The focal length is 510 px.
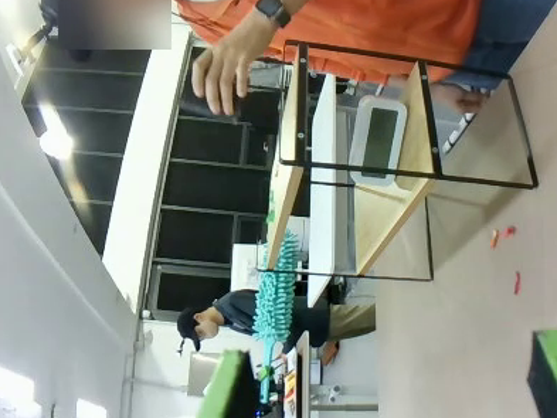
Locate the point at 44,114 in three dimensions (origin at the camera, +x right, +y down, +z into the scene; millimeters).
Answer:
(-3087, -1220, 6147)

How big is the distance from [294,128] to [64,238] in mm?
3246

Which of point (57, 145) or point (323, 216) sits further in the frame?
point (57, 145)

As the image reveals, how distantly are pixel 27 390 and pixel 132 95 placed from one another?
428.9 cm

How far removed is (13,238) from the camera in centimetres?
266.1

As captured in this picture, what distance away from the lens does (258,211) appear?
600.4 centimetres

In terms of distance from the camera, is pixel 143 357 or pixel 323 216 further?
pixel 143 357

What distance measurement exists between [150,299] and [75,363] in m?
1.983

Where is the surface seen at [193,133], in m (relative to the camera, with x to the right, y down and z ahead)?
(-1.058, -0.919, 6.197)

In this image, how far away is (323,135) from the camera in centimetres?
286.7

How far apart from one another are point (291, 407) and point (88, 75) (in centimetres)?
542.3

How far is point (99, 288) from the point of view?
438.6 centimetres

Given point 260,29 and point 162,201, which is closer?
point 260,29

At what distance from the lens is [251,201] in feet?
19.771

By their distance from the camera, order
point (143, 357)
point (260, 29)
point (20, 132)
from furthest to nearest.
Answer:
point (143, 357) > point (20, 132) > point (260, 29)

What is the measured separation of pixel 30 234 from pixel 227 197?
3.281m

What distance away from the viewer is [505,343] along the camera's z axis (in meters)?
0.683

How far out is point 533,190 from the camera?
64.9 cm

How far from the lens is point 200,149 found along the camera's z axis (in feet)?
20.171

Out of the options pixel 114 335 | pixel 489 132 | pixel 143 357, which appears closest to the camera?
pixel 489 132

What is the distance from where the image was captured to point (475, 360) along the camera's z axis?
0.775 m

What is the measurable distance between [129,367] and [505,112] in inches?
219.14

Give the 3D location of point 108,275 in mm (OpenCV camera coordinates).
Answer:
(-1612, 624, 4615)
